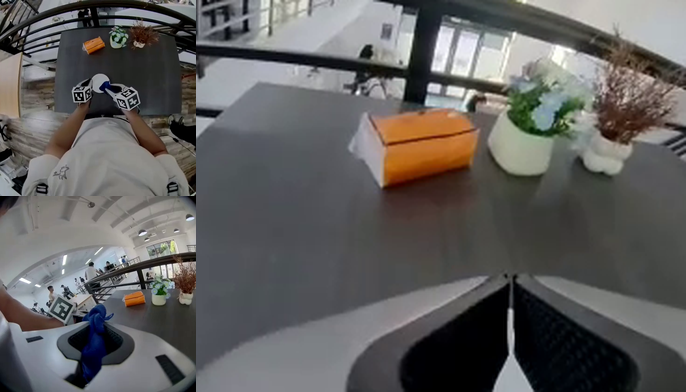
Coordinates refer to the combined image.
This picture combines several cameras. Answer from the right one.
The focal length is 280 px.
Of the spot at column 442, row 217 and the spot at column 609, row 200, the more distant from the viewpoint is the spot at column 609, row 200.
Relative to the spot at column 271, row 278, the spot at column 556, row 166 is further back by 0.253 meters.
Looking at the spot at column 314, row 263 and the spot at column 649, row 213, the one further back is the spot at column 649, row 213.
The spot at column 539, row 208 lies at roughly 0.424 meters from the camera.
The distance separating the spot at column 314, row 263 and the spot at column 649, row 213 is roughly 0.549 meters.
